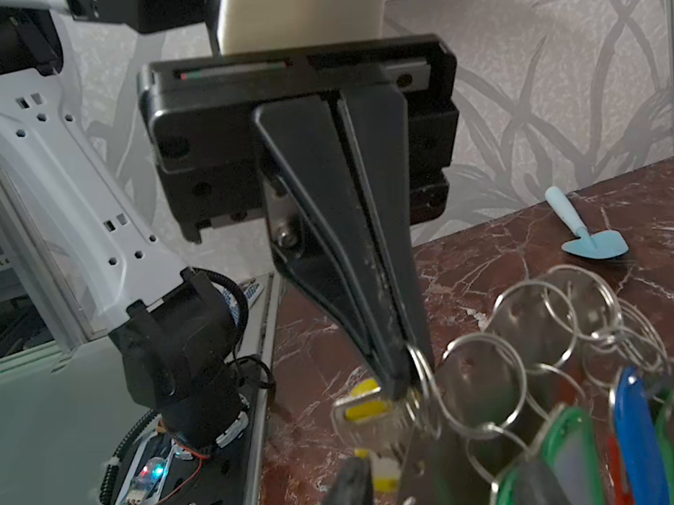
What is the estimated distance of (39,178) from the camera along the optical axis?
410mm

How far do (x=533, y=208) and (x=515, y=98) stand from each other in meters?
0.174

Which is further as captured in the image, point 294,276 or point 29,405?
point 29,405

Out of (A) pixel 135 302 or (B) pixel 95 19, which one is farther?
(A) pixel 135 302

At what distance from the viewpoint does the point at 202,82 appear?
147 millimetres

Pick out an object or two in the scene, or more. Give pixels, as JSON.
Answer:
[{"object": "silvery yellow-tagged keys", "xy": [362, 411]}]

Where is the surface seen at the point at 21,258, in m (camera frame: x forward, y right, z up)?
(0.745, -0.399, -0.001)

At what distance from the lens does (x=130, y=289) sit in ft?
1.409

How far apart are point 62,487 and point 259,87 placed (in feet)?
1.714

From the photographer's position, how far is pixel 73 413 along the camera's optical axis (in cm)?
65.0

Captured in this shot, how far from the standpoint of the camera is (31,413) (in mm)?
683

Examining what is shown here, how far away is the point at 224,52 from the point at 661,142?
868mm

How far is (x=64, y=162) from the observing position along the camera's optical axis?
0.417 meters

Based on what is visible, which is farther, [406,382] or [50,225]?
[50,225]

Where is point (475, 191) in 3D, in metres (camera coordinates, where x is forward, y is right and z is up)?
(0.785, 0.235, 0.096)

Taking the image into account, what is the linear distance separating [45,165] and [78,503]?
0.952 ft

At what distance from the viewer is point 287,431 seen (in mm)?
495

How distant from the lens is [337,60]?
6.37 inches
